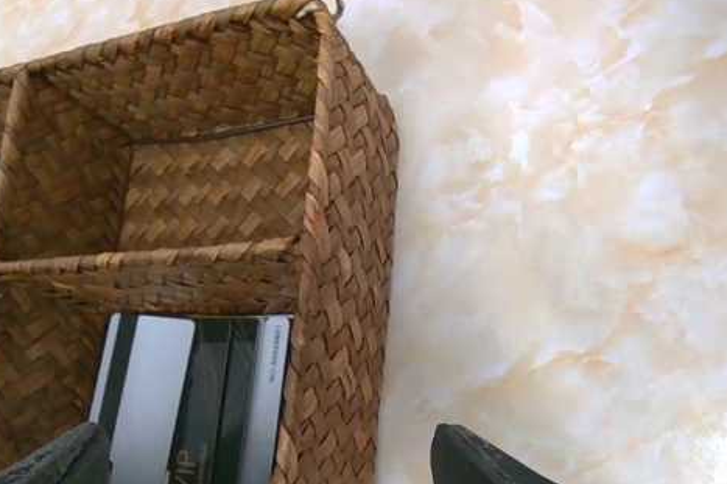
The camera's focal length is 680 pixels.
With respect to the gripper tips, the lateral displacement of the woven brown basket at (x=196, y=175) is 4.3cm to the left.
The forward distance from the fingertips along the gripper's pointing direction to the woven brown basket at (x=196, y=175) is 20.2cm.
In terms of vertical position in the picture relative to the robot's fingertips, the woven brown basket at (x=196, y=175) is further up.
